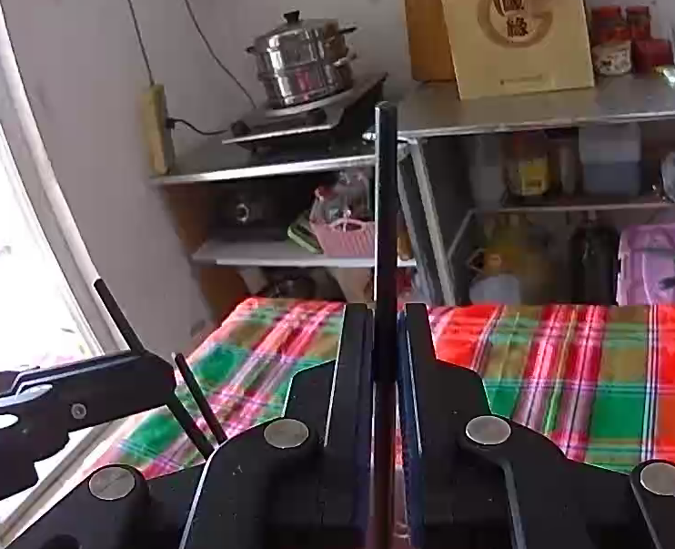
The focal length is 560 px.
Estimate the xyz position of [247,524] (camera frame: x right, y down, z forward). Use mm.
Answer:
(-12, 32, 67)

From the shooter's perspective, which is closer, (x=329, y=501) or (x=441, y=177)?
(x=329, y=501)

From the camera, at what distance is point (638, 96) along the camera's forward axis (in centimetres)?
95.3

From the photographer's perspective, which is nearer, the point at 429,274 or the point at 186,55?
the point at 429,274

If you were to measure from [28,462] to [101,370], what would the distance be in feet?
0.161

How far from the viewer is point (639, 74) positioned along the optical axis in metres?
1.050

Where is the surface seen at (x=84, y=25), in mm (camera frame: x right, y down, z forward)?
(-645, -590, 1192)

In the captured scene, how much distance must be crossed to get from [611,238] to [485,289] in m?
0.370

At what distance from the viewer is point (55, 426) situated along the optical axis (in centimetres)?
14.0

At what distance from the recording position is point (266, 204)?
1.507 m

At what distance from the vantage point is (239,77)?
5.487 ft

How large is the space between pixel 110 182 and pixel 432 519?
4.661 feet

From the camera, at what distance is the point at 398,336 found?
4.51 inches

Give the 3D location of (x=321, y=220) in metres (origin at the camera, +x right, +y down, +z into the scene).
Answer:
(-0.038, -0.126, 1.325)

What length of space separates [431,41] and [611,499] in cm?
145.2

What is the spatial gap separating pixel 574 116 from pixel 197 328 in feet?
3.898

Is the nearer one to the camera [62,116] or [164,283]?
[62,116]

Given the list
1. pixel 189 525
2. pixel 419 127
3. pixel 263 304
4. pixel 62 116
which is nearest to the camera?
pixel 189 525

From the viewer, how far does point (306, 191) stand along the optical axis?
1462 mm

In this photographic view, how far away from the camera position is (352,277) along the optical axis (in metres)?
1.613

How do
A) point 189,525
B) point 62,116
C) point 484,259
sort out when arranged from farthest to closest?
point 484,259
point 62,116
point 189,525

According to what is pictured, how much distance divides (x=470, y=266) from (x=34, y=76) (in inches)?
46.43

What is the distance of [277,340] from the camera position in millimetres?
618
